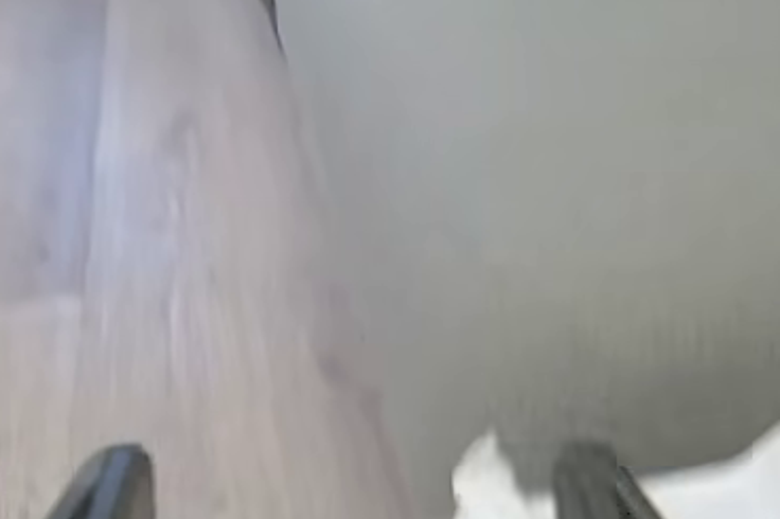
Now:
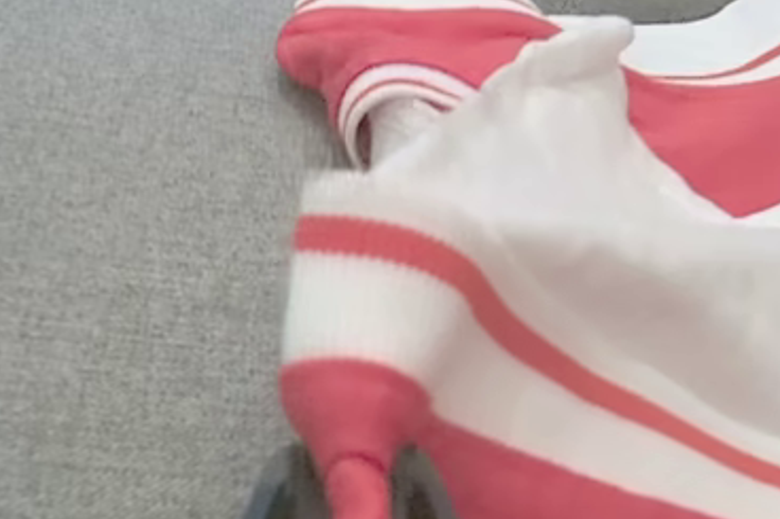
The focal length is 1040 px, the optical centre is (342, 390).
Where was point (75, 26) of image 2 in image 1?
out of view
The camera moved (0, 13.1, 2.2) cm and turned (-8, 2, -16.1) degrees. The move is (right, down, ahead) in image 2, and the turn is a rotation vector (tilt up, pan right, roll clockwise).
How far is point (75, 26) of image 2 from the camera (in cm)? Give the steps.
Match in image 1: out of view, so can't triangulate
Depth by eye: about 23.4 cm
